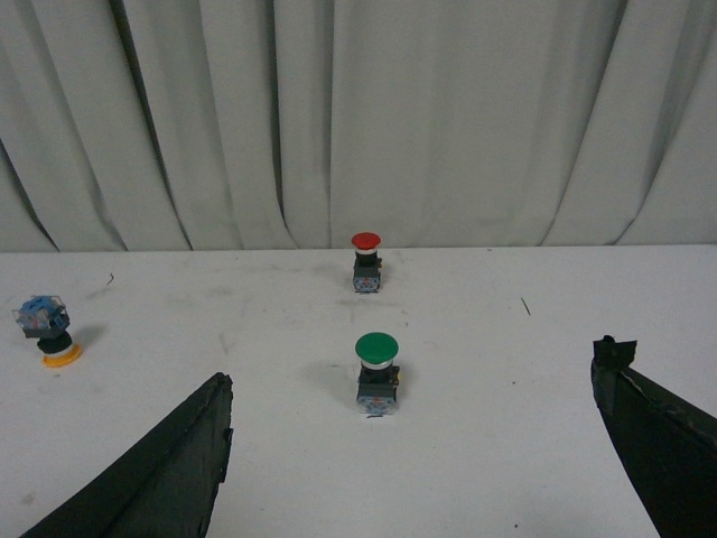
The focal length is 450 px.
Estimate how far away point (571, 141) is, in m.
0.604
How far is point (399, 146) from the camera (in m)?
0.603
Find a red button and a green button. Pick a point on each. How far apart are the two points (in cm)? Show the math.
Red button: pixel (364, 241), depth ≈ 57.6 cm
Green button: pixel (376, 348), depth ≈ 39.6 cm
Gap in the image plane ≈ 10.8 cm
Depth gap = 57.6 − 39.6 = 18.0 cm
Total distance = √(gap in the image plane² + depth gap²) = √(10.8² + 18.0²) = 21.0 cm
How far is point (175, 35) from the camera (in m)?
0.533
